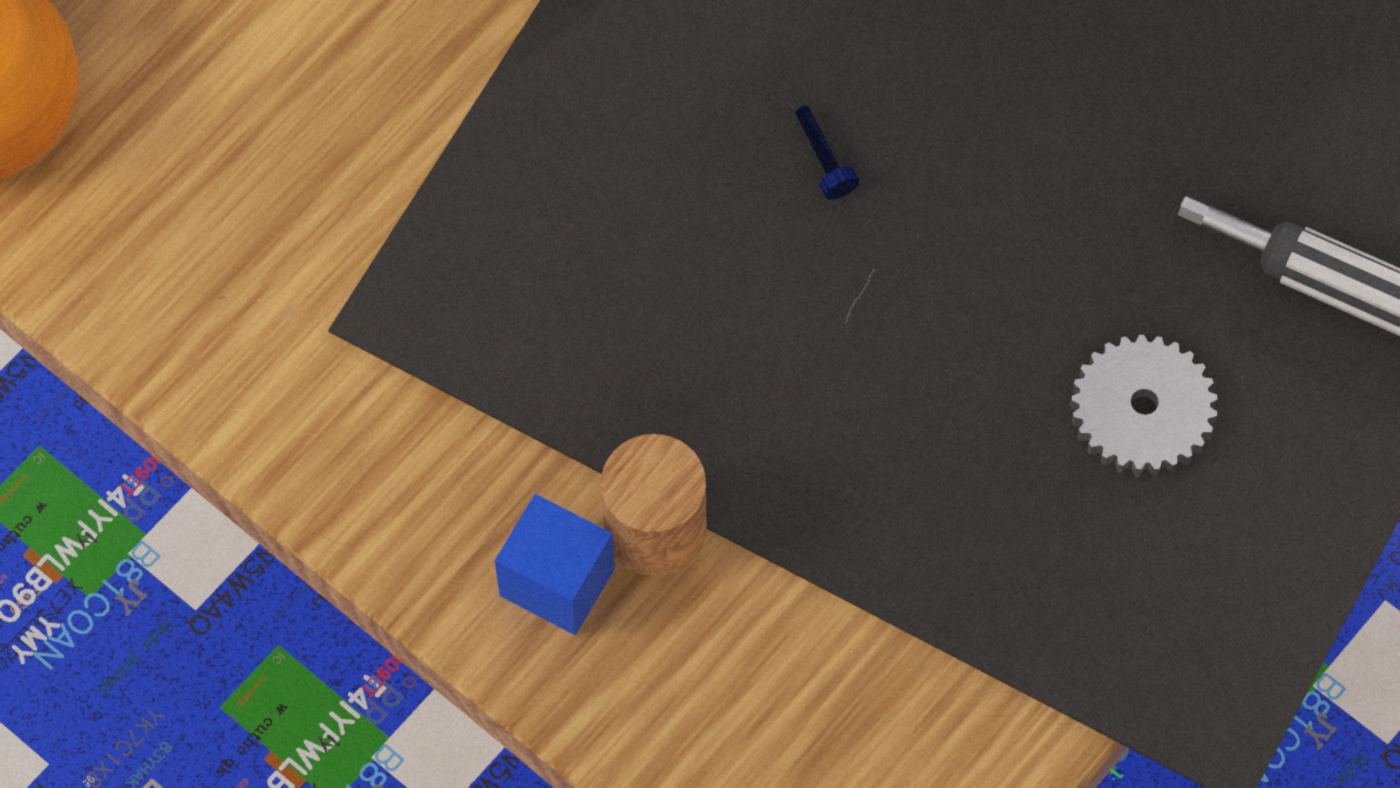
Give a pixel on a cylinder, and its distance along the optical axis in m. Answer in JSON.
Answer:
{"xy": [654, 504], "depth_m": 1.534}

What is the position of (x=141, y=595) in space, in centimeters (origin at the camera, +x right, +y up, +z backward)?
(-28.5, -10.3, -221.7)

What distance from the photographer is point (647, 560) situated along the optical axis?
5.111ft

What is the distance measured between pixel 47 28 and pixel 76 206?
75 mm

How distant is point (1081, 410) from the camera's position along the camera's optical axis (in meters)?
1.587

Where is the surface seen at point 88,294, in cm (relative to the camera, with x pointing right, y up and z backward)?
(-22.8, 3.7, -161.9)

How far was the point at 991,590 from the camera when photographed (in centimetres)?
156.9

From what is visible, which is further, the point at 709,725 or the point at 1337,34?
the point at 1337,34

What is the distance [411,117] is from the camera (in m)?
1.646

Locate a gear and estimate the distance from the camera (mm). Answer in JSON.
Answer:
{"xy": [1135, 430], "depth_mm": 1584}

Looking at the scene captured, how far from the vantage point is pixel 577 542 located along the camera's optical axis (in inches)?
60.63

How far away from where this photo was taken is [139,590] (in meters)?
2.218

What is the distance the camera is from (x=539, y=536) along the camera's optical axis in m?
1.541

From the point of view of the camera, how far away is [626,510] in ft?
5.031

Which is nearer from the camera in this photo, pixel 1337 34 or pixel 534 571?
pixel 534 571

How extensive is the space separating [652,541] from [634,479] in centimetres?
2.3

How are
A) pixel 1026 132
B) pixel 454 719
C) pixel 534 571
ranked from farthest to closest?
1. pixel 454 719
2. pixel 1026 132
3. pixel 534 571

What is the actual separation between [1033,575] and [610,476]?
16.0 cm

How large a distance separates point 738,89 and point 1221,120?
183 millimetres
